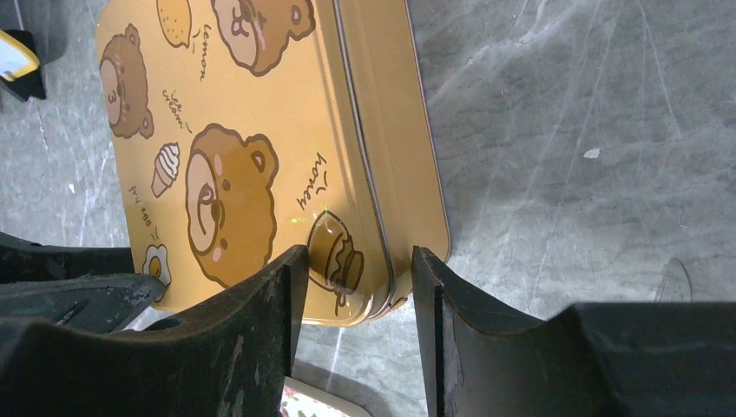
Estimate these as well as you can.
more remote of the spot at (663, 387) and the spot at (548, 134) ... The spot at (548, 134)
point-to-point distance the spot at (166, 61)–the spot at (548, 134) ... 19 cm
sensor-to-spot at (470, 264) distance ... 19 cm
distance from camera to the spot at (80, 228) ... 44 cm
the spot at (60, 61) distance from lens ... 38 cm
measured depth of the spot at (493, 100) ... 17 cm
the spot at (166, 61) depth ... 19 cm
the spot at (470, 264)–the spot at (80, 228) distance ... 46 cm
